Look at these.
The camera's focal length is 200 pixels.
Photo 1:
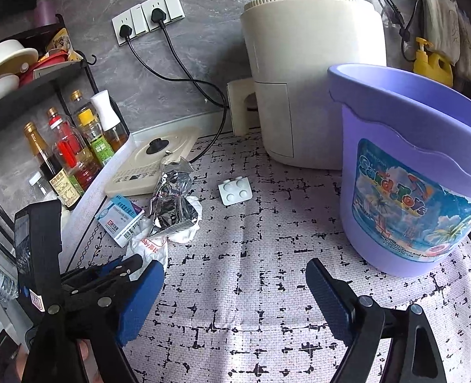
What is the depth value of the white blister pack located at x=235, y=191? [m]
0.271 m.
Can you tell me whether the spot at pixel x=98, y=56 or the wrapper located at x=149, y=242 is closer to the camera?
The wrapper located at x=149, y=242.
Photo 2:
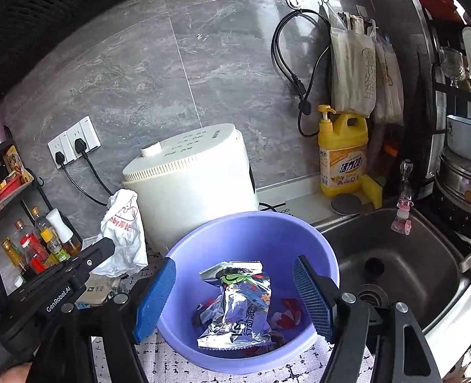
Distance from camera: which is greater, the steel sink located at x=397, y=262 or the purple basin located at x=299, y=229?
The steel sink.
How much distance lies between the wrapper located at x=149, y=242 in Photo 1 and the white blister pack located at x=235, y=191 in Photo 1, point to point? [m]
0.132 m.
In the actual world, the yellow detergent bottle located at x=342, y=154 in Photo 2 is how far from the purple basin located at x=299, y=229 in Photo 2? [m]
0.312 m.
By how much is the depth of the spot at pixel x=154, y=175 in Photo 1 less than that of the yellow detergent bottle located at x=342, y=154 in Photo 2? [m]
0.106 m.
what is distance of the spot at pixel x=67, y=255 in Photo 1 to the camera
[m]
0.260 m.
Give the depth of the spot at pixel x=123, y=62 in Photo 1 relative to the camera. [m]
0.374 m.
